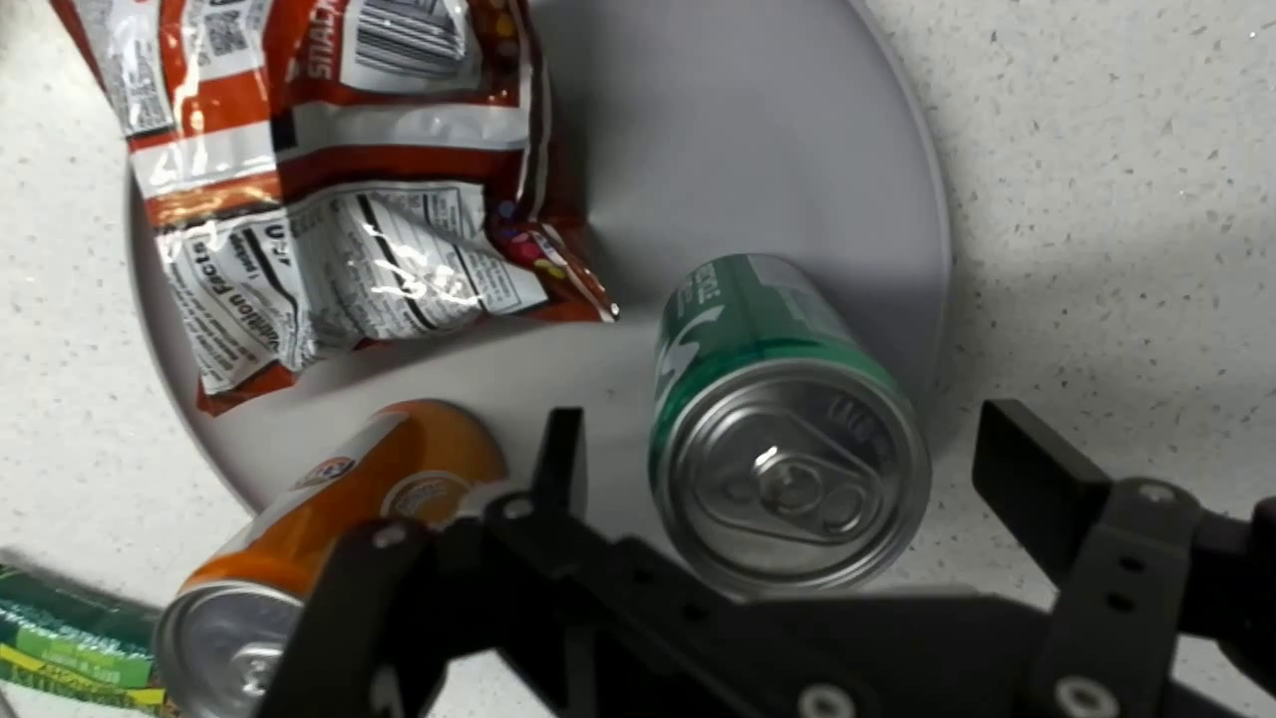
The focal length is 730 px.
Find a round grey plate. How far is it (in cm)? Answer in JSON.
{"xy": [742, 121], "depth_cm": 22.1}
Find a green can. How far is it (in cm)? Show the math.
Position in the image: (791, 462)
Edges: (652, 435), (911, 408)
Apparent size = √((911 − 652)² + (435 − 408)²) = 260 px
Actual size ≈ 5.3 cm
Distance from the camera = focal length × actual size ÷ apparent size = 730 × 5.3 ÷ 260 = 14.9 cm
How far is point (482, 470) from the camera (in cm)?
24.5
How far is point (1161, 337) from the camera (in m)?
0.230
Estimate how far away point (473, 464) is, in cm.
24.1
